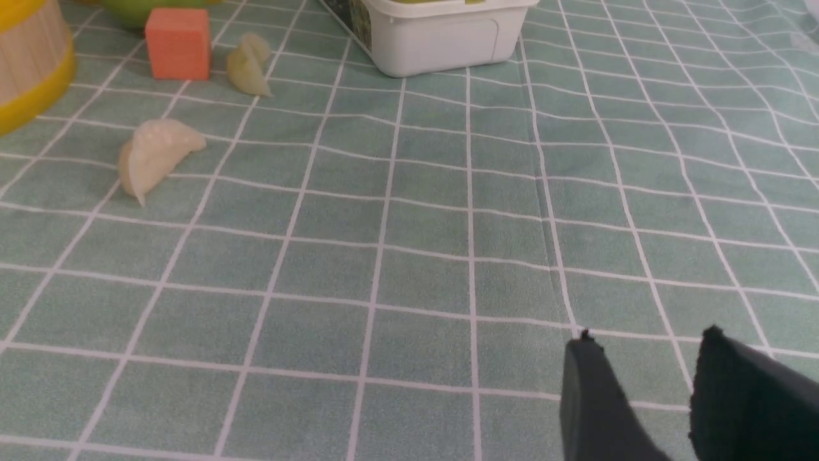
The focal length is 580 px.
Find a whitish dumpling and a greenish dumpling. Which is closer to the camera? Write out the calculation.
Whitish dumpling: pixel (157, 153), depth ≈ 30.9 cm
Greenish dumpling: pixel (249, 64), depth ≈ 38.9 cm
Depths: 30.9 < 38.9
Closer to the camera: whitish dumpling
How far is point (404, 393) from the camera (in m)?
0.239
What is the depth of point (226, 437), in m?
0.216
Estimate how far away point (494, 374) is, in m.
0.251
